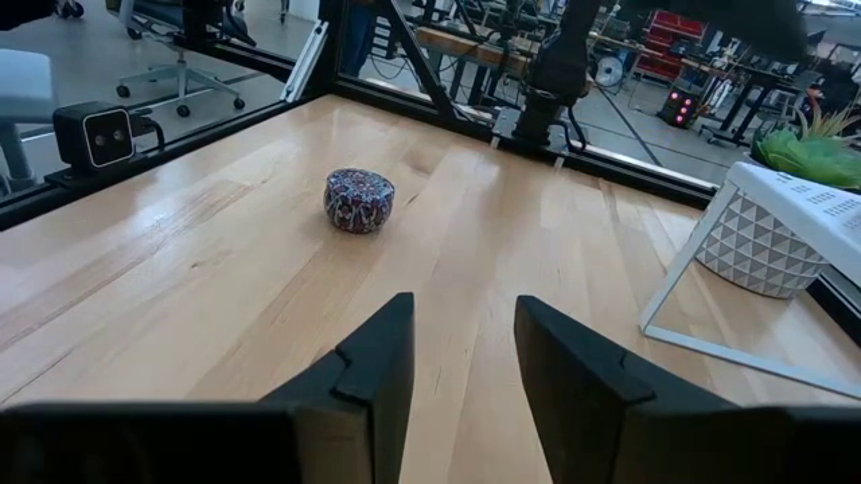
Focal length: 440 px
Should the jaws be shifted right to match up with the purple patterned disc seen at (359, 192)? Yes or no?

No.

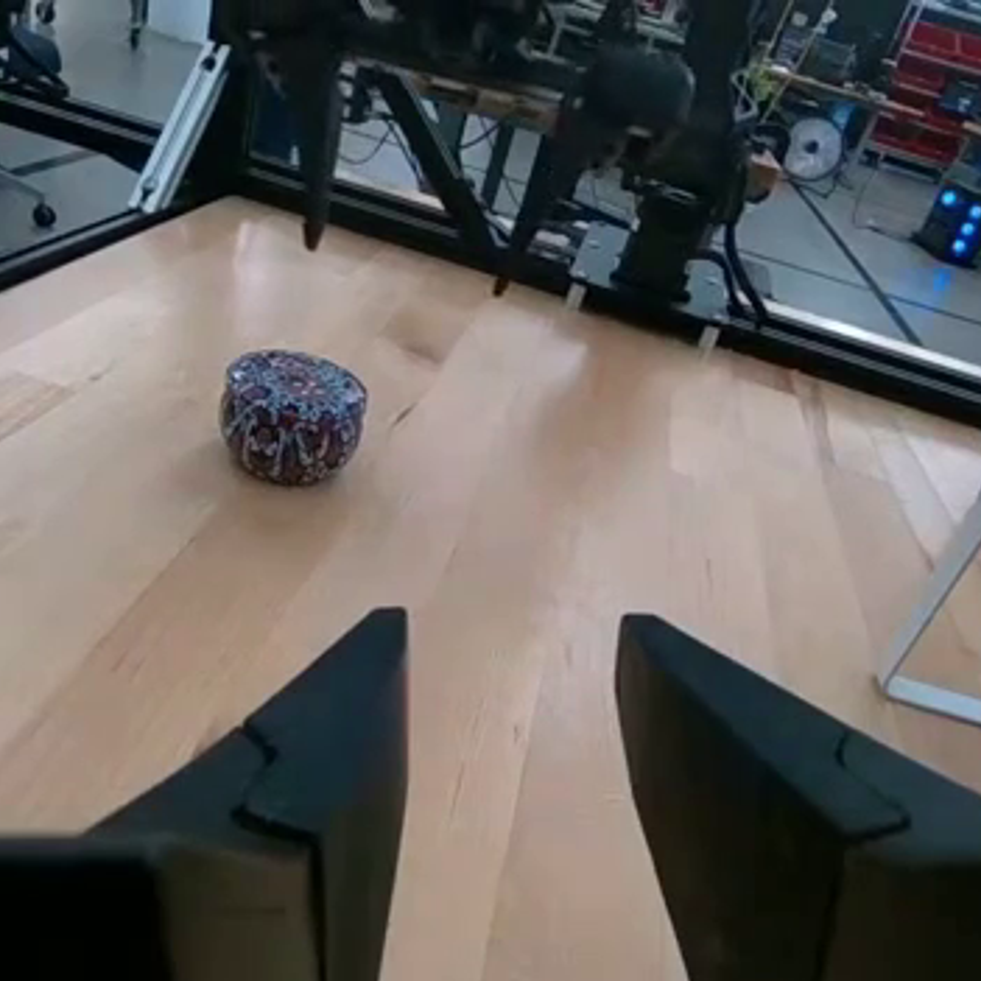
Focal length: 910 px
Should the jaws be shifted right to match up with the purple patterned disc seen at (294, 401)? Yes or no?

No.

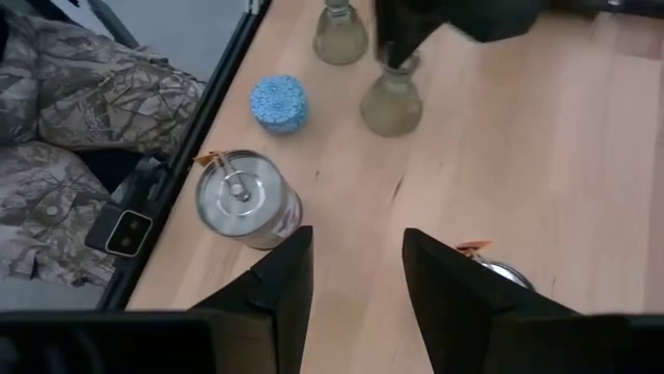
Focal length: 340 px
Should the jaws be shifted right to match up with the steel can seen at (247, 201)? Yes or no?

No.

